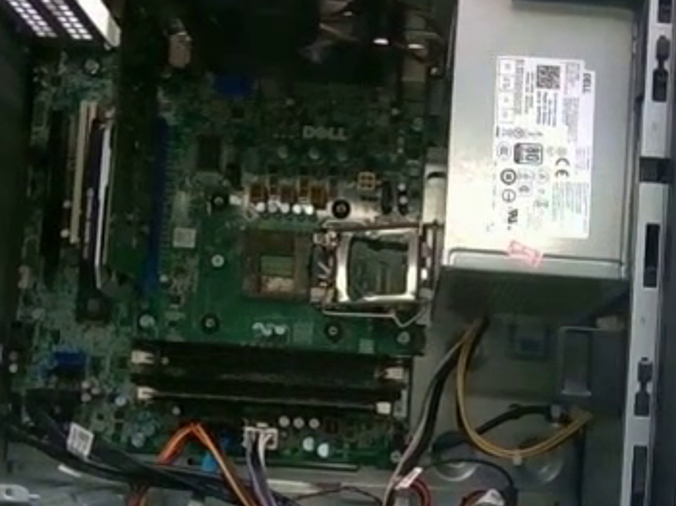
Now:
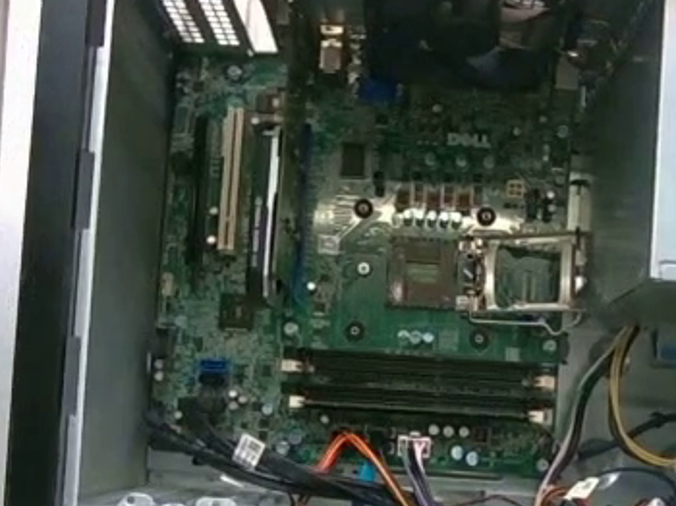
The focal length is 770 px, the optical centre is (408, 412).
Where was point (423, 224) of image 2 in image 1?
[280, 217]
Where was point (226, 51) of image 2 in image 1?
[82, 45]
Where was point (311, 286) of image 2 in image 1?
[165, 279]
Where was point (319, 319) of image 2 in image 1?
[175, 311]
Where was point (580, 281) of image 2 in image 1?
[425, 272]
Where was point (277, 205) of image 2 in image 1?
[109, 197]
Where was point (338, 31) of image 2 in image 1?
[181, 25]
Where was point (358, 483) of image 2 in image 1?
[196, 474]
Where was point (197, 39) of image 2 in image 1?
[50, 34]
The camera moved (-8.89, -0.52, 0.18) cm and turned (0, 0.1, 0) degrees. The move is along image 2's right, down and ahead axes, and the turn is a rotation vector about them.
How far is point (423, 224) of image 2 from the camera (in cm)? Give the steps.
In image 1: (280, 217)
Lens distortion: small
With the camera's turn undone = (280, 217) rotated by (0, -0.1, 0) degrees = (279, 217)
Parallax in x = 279 − 423 = -144 px
Pixels from centre = 279 − 408 = -129 px
Depth = (focal length × move right − pixels from centre × move ahead) / parallax = (770 × (-8.89) − (-129) × 0.18) / (-144) = (-6845.3 − (-23.22)) / (-144) = -6822.08 / (-144) = 47.4 cm
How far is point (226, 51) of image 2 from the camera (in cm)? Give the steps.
In image 1: (82, 45)
Lens distortion: small
With the camera's turn undone = (82, 45) rotated by (0, -0.1, 0) degrees = (80, 45)
Parallax in x = 80 − 226 = -146 px
Pixels from centre = 80 − 408 = -328 px
Depth = (focal length × move right − pixels from centre × move ahead) / parallax = (770 × (-8.89) − (-328) × 0.18) / (-146) = (-6845.3 − (-59.04)) / (-146) = -6786.26 / (-146) = 46.5 cm
